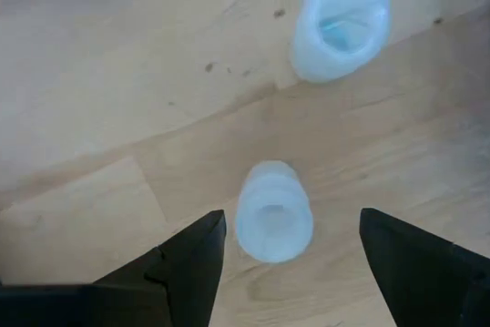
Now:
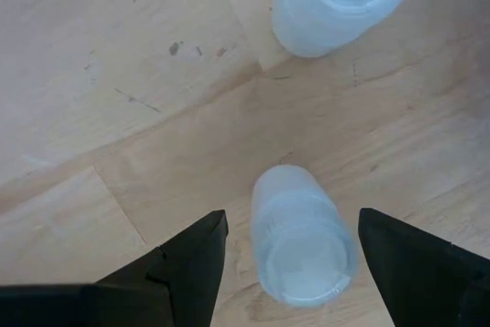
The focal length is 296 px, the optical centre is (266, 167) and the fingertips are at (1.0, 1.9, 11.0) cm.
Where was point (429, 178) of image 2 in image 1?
[411, 189]
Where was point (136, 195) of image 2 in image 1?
[165, 181]
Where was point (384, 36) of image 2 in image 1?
[378, 71]
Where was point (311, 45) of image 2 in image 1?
[316, 74]
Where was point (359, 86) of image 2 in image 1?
[355, 109]
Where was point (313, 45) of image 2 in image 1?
[318, 74]
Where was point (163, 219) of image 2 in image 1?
[185, 204]
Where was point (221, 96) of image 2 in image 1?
[244, 107]
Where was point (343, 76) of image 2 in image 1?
[343, 100]
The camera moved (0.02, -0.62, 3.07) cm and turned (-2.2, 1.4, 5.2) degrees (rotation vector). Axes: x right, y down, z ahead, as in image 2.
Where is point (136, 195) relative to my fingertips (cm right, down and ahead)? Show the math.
Same point in image 1: (165, 181)
Lens distortion: small
With the camera's turn undone = (165, 181) rotated by (2.2, -1.4, -5.2) degrees = (158, 179)
Parallax in x = 158 - 136 = 22 px
Pixels from centre = 158 - 266 = -108 px
Depth = (focal length * move right - pixels from centre * move ahead) / parallax = (296 * 0.02 - (-108) * 3.07) / 22 = (5.92 - (-331.56)) / 22 = 337.48 / 22 = 15.3 cm
Right of the camera = (x - centre x) * depth / focal length = (136 - 266) * 15.3 / 296 = -6.7 cm
Down from the camera = (y - centre y) * depth / focal length = (195 - 167) * 15.3 / 296 = 1.4 cm
Offset = (right, down, depth) - fingertips = (-6.7, 1.4, 15.3) - (1.0, 1.9, 11.0) = (-7.7, -0.5, 4.3) cm
Would closing now pinch that exact spot? no
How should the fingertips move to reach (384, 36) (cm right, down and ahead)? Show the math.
Same point in image 1: (378, 71)
Lens distortion: small
With the camera's turn undone = (378, 71) rotated by (2.2, -1.4, -5.2) degrees = (362, 50)
Parallax in x = 362 - 384 = -22 px
Pixels from centre = 362 - 266 = 96 px
Depth = (focal length * move right - pixels from centre * move ahead) / parallax = (296 * 0.02 - 96 * 3.07) / (-22) = (5.92 - 294.72) / (-22) = -288.8 / (-22) = 13.1 cm
Right of the camera = (x - centre x) * depth / focal length = (384 - 266) * 13.1 / 296 = 5.2 cm
Down from the camera = (y - centre y) * depth / focal length = (36 - 167) * 13.1 / 296 = -5.8 cm
Offset = (right, down, depth) - fingertips = (5.2, -5.8, 13.1) - (1.0, 1.9, 11.0) = (4.2, -7.7, 2.1) cm
Would closing now pinch that exact spot? no
